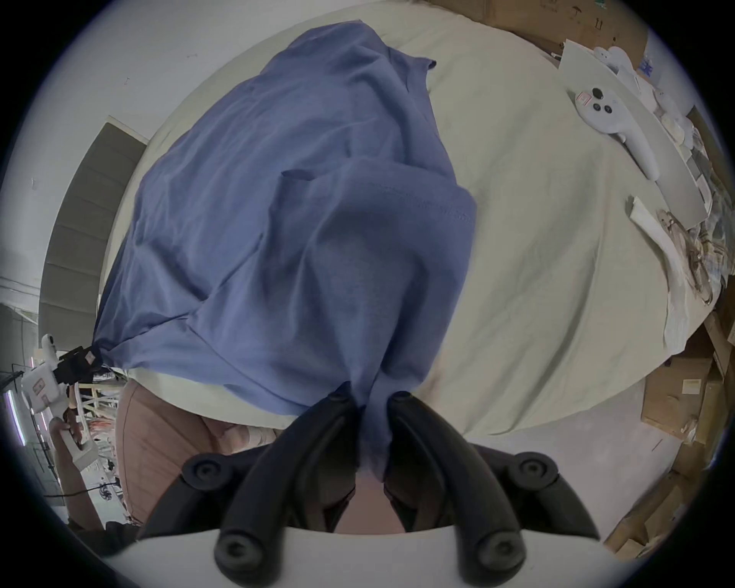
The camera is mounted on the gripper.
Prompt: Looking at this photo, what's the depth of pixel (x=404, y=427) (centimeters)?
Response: 6.9 centimeters

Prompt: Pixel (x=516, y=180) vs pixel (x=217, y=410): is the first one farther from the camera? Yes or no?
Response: No

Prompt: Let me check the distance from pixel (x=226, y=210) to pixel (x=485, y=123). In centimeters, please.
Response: 21.2 centimeters

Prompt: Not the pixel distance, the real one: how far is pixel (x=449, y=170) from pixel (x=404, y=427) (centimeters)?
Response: 14.5 centimeters

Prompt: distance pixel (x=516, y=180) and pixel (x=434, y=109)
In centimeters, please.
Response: 8.8 centimeters

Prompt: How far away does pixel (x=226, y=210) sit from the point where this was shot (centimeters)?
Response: 13.4 centimeters

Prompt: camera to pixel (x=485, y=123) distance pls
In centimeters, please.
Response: 11.9 centimeters

